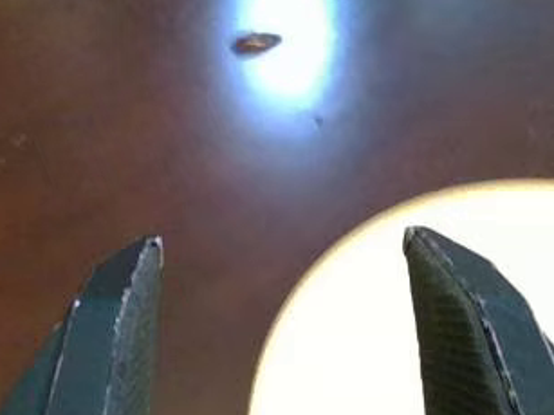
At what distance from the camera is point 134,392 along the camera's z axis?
85mm

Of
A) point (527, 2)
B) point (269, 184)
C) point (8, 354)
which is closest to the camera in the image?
point (8, 354)

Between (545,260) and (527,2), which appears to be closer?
(545,260)

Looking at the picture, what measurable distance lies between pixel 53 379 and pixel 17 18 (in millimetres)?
375

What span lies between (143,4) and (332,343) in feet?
0.807

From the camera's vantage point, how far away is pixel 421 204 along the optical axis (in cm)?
30.1

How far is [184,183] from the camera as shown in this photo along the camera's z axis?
0.318 m

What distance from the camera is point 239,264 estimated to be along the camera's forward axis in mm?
289

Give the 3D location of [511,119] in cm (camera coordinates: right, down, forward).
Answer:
(10.5, -4.0, 34.2)

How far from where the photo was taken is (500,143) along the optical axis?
0.332 meters

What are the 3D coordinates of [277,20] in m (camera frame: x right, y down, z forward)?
(-0.001, -0.103, 0.398)

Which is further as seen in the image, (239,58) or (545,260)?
(239,58)

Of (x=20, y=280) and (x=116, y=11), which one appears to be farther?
(x=116, y=11)

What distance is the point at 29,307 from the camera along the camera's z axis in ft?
0.905

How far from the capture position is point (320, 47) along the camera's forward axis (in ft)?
1.252

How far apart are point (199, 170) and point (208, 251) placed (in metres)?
0.046

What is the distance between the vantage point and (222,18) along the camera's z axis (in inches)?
15.77

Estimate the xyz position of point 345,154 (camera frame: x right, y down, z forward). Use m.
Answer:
(0.029, -0.024, 0.329)

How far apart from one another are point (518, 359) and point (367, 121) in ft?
0.886

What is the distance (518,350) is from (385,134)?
26.2 centimetres

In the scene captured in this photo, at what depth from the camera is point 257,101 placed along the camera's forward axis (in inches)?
13.93

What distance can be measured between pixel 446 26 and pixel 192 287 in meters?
0.209

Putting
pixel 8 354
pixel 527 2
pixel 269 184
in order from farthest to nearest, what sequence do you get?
1. pixel 527 2
2. pixel 269 184
3. pixel 8 354
